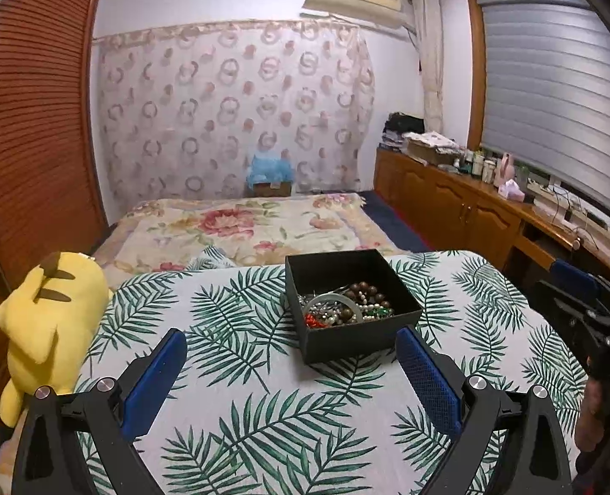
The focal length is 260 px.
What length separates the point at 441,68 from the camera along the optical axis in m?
1.59

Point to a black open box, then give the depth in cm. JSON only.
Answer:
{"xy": [360, 342], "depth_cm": 24.6}

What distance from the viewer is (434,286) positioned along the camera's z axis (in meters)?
0.37

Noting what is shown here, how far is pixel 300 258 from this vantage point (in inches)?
12.83

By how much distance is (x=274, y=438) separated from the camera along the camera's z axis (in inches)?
6.93

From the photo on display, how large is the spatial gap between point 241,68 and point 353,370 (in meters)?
2.11

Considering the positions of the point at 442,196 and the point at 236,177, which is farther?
the point at 236,177

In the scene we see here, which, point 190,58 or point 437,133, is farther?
point 437,133

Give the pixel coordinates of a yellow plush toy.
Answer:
[52, 307]

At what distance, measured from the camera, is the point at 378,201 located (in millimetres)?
1483

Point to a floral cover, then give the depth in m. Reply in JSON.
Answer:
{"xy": [250, 226], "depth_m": 1.150}

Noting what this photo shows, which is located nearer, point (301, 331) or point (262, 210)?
point (301, 331)

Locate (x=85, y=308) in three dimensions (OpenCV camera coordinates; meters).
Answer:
(-0.499, 0.135, 0.425)

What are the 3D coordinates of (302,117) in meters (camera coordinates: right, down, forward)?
(-0.012, -1.065, 1.935)

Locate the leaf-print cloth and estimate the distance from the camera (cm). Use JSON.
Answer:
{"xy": [250, 412], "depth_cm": 19.7}

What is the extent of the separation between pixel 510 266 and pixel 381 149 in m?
1.51

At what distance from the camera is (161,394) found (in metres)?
0.07

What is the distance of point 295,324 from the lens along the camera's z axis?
0.29m

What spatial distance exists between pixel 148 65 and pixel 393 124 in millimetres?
2087

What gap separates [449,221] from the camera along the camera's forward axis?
148.0cm

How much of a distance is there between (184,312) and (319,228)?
92.4 cm
